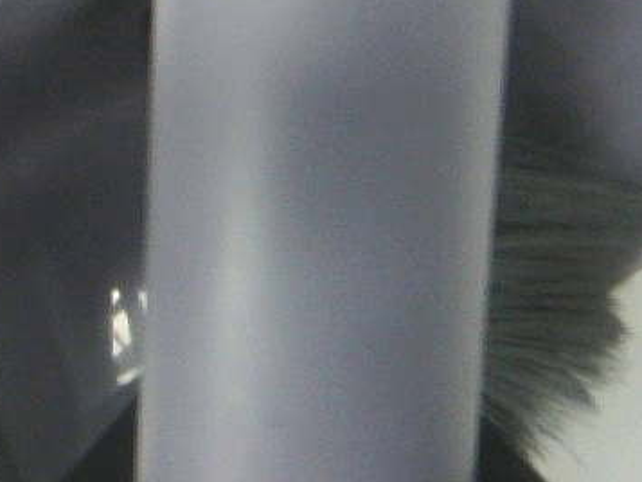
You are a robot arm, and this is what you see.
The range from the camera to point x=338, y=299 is 0.074 m.
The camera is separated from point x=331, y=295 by 0.074 m.
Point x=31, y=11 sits 0.169 m from the camera.
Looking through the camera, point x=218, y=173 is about 0.075 m away.
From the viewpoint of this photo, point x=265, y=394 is 0.075 m away.
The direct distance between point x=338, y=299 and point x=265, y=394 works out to 0.010 m.
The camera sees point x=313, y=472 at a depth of 0.075 m.
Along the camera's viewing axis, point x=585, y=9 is 0.156 m out.
